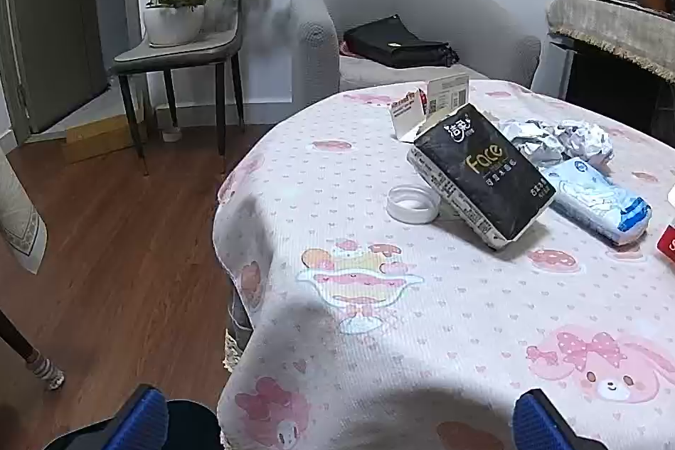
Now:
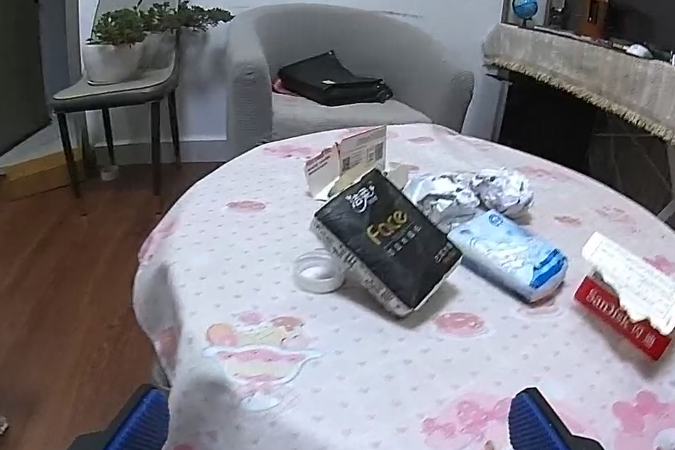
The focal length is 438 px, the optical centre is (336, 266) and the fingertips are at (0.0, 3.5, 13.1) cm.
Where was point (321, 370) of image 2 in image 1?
[422, 295]
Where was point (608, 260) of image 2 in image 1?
out of view
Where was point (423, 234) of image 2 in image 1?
[519, 168]
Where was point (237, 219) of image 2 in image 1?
[324, 156]
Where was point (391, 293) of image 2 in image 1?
[489, 223]
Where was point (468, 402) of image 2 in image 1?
[567, 333]
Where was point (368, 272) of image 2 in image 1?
[466, 201]
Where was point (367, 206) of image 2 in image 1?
[465, 137]
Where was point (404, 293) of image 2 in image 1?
[502, 224]
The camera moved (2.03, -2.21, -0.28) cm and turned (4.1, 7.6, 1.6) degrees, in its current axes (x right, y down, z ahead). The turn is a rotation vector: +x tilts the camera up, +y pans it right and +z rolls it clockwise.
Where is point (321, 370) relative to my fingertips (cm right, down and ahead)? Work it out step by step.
Same point in image 1: (422, 295)
Lens distortion: small
With the camera's turn undone = (422, 295) rotated by (-4.1, -7.6, -1.6) degrees = (364, 324)
Parallax in y = 324 - 370 = -46 px
Pixels from centre = 324 - 266 = 58 px
Depth = (focal length · move down - pixels from centre · move ahead) / parallax = (438 · (-2.21) - 58 · (-0.28)) / (-46) = (-967.98 - (-16.24)) / (-46) = -951.74 / (-46) = 20.7 cm
Right of the camera = (x - centre x) · depth / focal length = (321 - 336) · 20.7 / 438 = -0.7 cm
Down from the camera = (y - centre y) · depth / focal length = (370 - 266) · 20.7 / 438 = 4.9 cm
Offset = (right, down, depth) - fingertips = (-0.7, 4.9, 20.7) - (0.0, 3.5, 13.1) = (-0.7, 1.4, 7.6) cm
Would the fingertips close on that exact spot? no
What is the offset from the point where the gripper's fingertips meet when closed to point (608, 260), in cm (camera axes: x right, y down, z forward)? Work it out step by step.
Same point in image 1: out of view, so can't triangulate
Estimated depth ≈ 22.0 cm
Right of the camera ≈ 15.9 cm
Down from the camera ≈ -0.4 cm
Offset = (right, down, depth) - fingertips = (15.9, -0.4, 22.0) - (0.0, 3.5, 13.1) = (15.9, -3.9, 8.9) cm
Would the fingertips close on that exact spot? no
